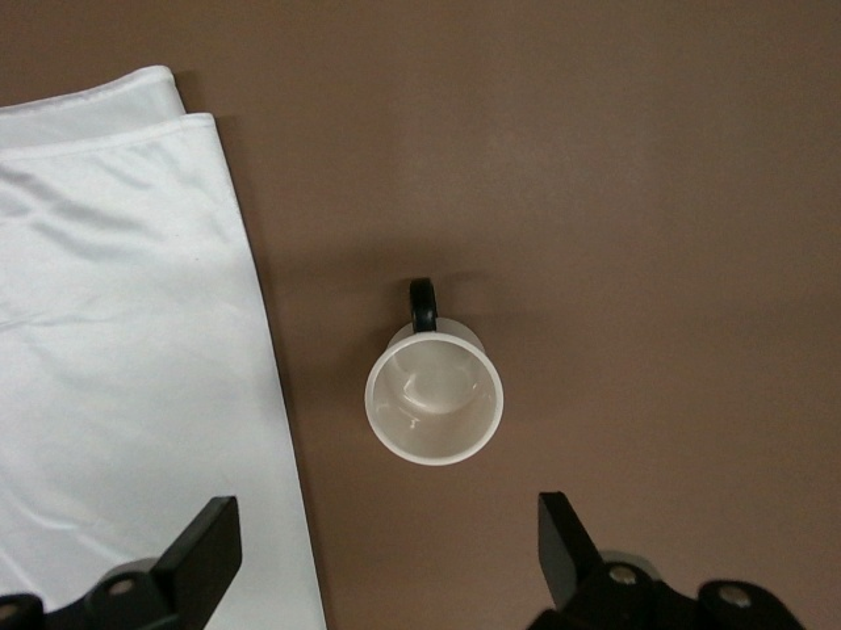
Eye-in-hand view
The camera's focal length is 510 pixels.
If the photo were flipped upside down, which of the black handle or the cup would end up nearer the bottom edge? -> the black handle
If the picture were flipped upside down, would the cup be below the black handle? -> no
